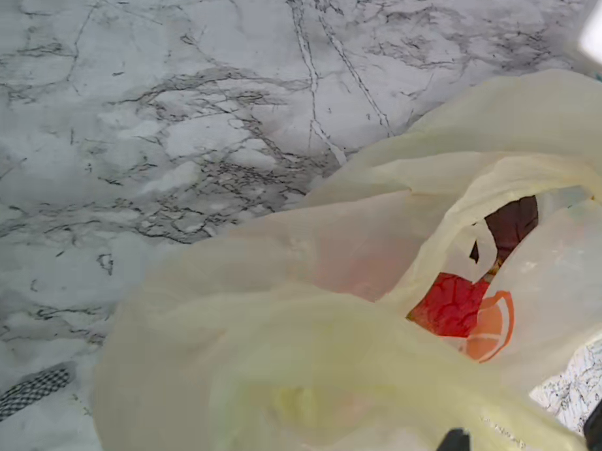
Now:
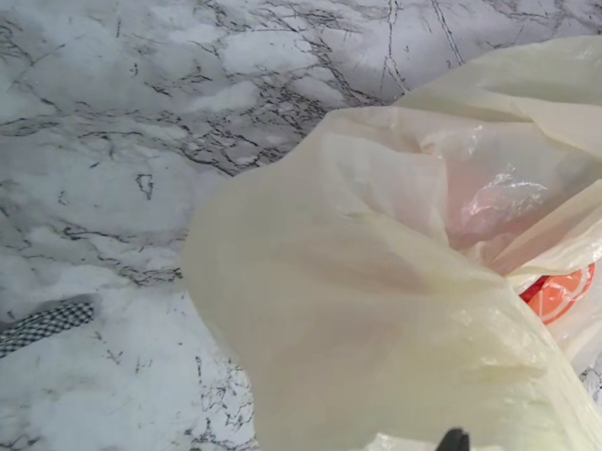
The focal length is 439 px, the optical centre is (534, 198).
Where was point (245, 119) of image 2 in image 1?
[190, 194]
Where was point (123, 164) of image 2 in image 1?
[85, 248]
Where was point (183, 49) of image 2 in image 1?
[130, 144]
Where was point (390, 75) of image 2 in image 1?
[317, 135]
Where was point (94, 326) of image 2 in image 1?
[70, 389]
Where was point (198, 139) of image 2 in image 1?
[150, 217]
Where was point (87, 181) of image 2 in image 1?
[55, 268]
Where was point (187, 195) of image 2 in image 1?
[143, 266]
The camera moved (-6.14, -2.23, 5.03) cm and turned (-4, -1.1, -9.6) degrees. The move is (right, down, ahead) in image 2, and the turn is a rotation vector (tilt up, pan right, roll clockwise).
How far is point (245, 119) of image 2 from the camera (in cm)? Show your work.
In image 1: (190, 194)
Lens distortion: small
Corrected for the turn = (190, 194) rotated by (4, 1.1, 9.6) degrees = (209, 107)
Shift in x = 209 - 245 = -36 px
Pixels from centre = 209 - 534 = -325 px
Depth = (focal length * move right - pixels from centre * move ahead) / shift = (439 * (-6.14) - (-325) * 5.03) / (-36) = (-2695.46 - (-1634.75)) / (-36) = -1060.71 / (-36) = 29.5 cm
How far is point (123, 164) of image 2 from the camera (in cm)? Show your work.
In image 1: (85, 248)
Lens distortion: small
Corrected for the turn = (85, 248) rotated by (4, 1.1, 9.6) degrees = (102, 143)
Shift in x = 102 - 123 = -21 px
Pixels from centre = 102 - 534 = -432 px
Depth = (focal length * move right - pixels from centre * move ahead) / shift = (439 * (-6.14) - (-432) * 5.03) / (-21) = (-2695.46 - (-2172.96)) / (-21) = -522.5 / (-21) = 24.9 cm
